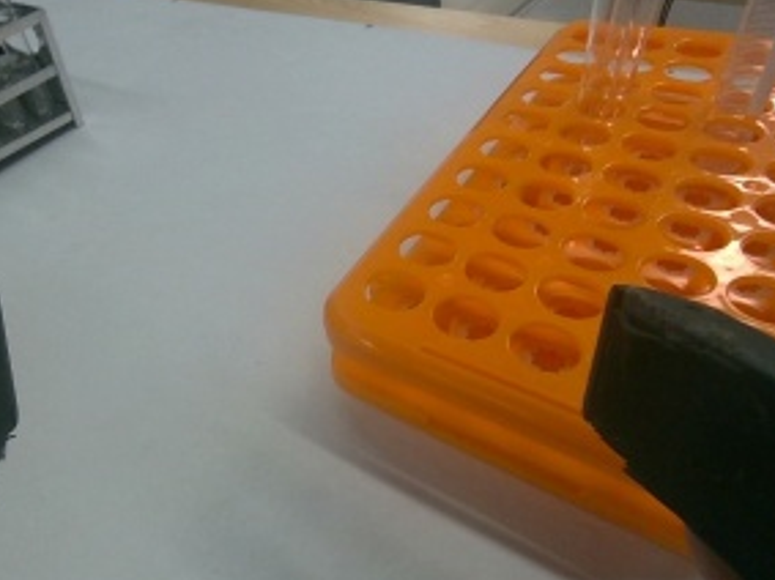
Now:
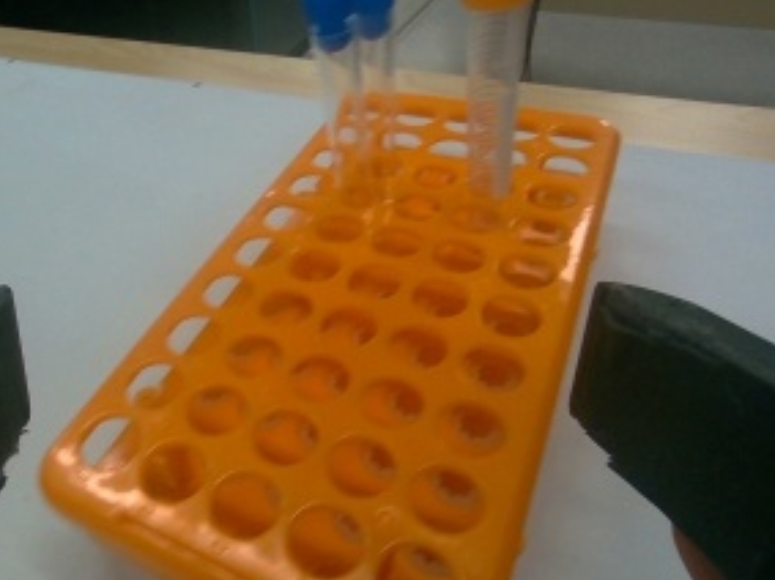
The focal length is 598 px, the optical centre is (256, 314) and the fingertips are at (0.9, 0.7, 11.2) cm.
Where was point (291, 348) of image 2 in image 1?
[558, 228]
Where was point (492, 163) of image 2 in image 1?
[745, 85]
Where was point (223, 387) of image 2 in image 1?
[497, 254]
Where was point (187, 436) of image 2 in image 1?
[471, 289]
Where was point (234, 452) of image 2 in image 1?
[522, 306]
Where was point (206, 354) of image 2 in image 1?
[472, 227]
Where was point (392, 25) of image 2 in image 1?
out of view
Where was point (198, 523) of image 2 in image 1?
[499, 357]
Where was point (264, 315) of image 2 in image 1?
[523, 200]
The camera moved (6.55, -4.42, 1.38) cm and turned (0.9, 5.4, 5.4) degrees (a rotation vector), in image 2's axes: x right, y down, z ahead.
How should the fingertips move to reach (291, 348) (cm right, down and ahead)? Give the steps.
Match in image 1: (558, 228)
Lens distortion: small
Without the rotation = (558, 228) rotated by (-0.9, -5.4, -5.4) degrees = (481, 217)
Shift in x = 481 − 291 = 190 px
Pixels from centre = 481 − 256 = 225 px
Depth = (focal length × move right − pixels from centre × move ahead) / shift = (598 × 6.55 − 225 × 1.38) / 190 = (3916.9 − 310.5) / 190 = 3606.4 / 190 = 19.0 cm
Right of the camera = (x − centre x) × depth / focal length = (291 − 256) × 19.0 / 598 = 1.1 cm
Down from the camera = (y − centre y) × depth / focal length = (348 − 314) × 19.0 / 598 = 1.1 cm
Offset = (right, down, depth) − fingertips = (1.1, 1.1, 19.0) − (0.9, 0.7, 11.2) = (0.2, 0.4, 7.8) cm
Between the fingers? no
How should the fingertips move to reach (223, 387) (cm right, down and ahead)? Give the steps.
Match in image 1: (497, 254)
Lens distortion: small
Without the rotation = (497, 254) rotated by (-0.9, -5.4, -5.4) degrees = (427, 246)
Shift in x = 427 − 223 = 204 px
Pixels from centre = 427 − 256 = 171 px
Depth = (focal length × move right − pixels from centre × move ahead) / shift = (598 × 6.55 − 171 × 1.38) / 204 = (3916.9 − 235.98) / 204 = 3680.92 / 204 = 18.0 cm
Right of the camera = (x − centre x) × depth / focal length = (223 − 256) × 18.0 / 598 = -1.0 cm
Down from the camera = (y − centre y) × depth / focal length = (387 − 314) × 18.0 / 598 = 2.2 cm
Offset = (right, down, depth) − fingertips = (-1.0, 2.2, 18.0) − (0.9, 0.7, 11.2) = (-1.9, 1.5, 6.8) cm
Between the fingers? no
